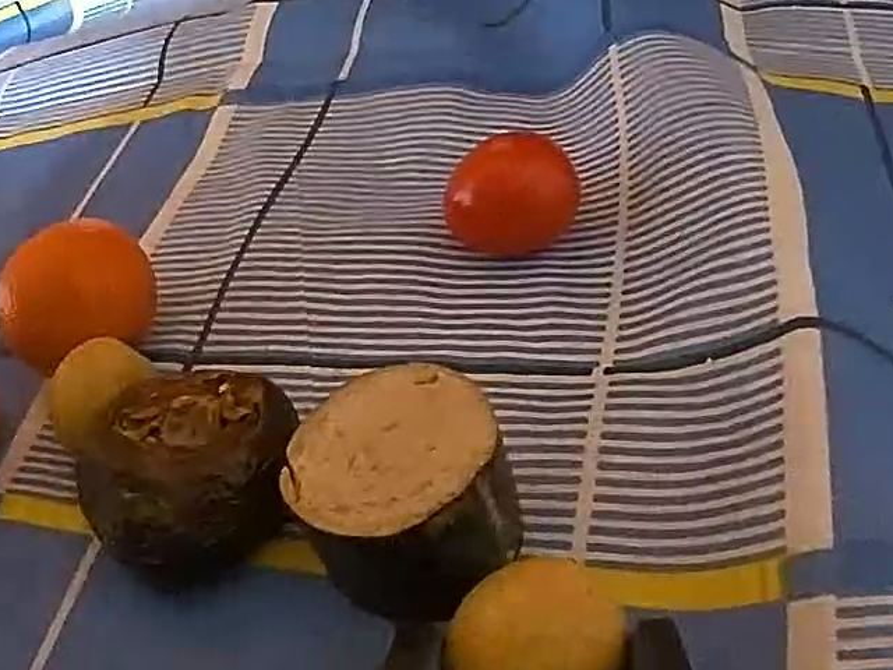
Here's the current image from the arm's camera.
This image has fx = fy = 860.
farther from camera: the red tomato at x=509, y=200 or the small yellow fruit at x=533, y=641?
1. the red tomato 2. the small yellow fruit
1
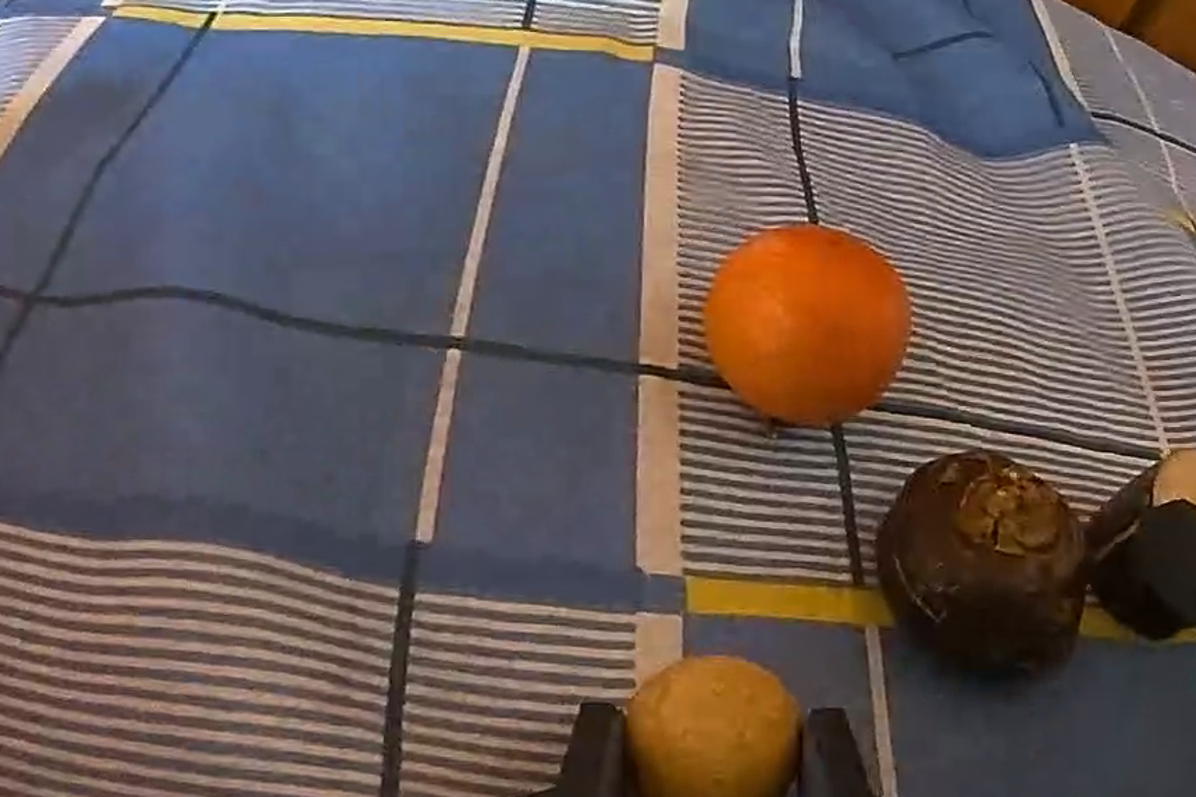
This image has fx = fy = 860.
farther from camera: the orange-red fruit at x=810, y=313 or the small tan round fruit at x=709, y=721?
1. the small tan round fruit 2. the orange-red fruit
2
